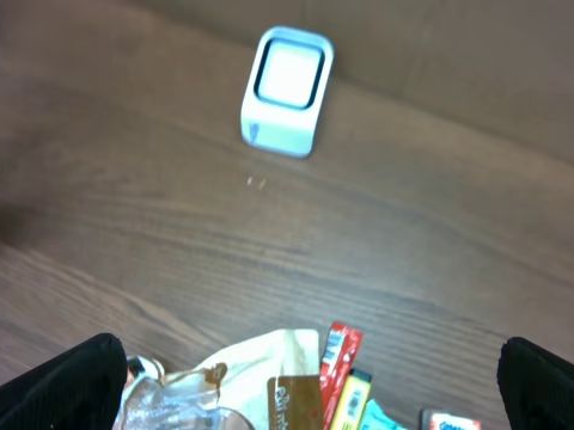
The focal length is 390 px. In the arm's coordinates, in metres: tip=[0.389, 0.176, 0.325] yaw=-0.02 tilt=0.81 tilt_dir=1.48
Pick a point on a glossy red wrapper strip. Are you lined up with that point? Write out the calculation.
Glossy red wrapper strip: pixel (343, 342)
Spot straight below the gripper: (293, 365)
Error right in the picture ~ 0.053 m
Error up in the picture ~ 0.023 m
Picture right, in the arm's axes = (cos(yaw), sin(yaw)) = (cos(-0.02), sin(-0.02)) = (1.000, -0.020)
Picture up, in the arm's axes = (-sin(yaw), cos(yaw)) = (0.020, 1.000)
Move = error right * picture right + error up * picture up = 0.053 * (1.000, -0.020) + 0.023 * (0.020, 1.000) = (0.053, 0.022) m
Goal = tip + move = (0.389, 0.176) + (0.053, 0.022) = (0.442, 0.198) m
Length of the move = sqrt(0.053**2 + 0.022**2) = 0.057 m
Lined up (within 0.02 m)? 0.057 >= 0.02, so no
